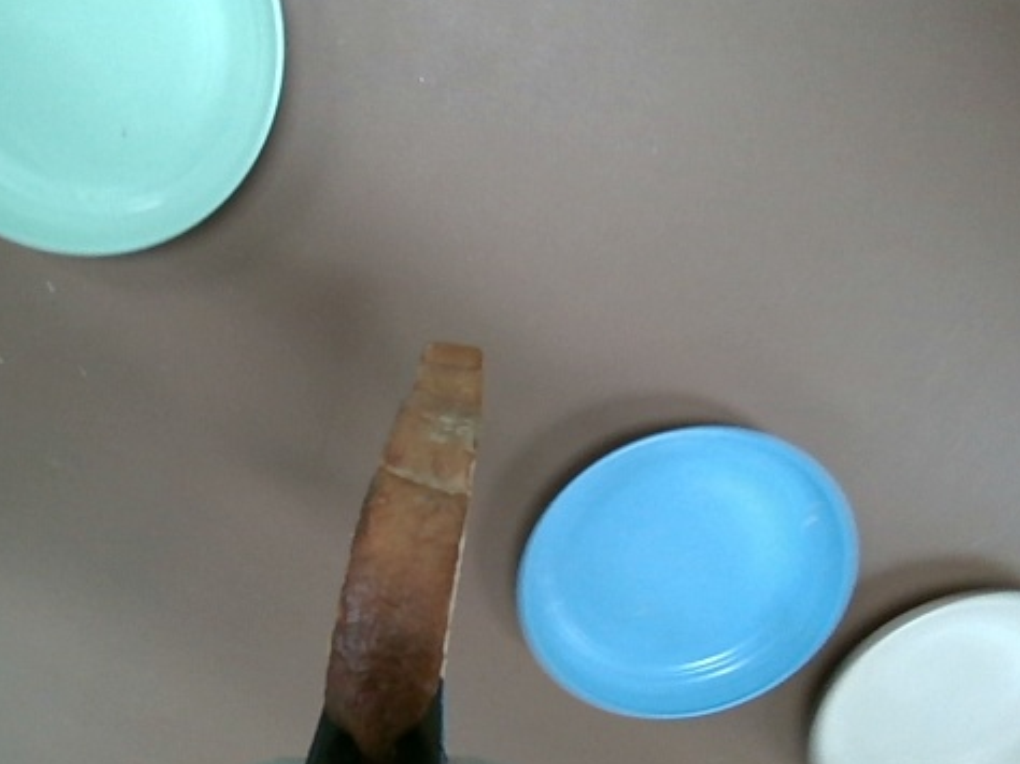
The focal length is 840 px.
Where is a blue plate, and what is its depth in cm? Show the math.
Location: (691, 564)
Endpoints: (521, 572), (855, 572)
Size in pixels = 855 − 521 = 334 px
Real size ≈ 20.2 cm
Depth = focal length × real size / size in pixels = 840 × 20.2 / 334 = 50.8 cm
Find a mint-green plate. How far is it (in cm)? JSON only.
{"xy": [59, 48], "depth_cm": 38.9}
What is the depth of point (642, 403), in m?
0.47
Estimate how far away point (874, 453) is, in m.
0.49
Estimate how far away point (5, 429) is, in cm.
46.5
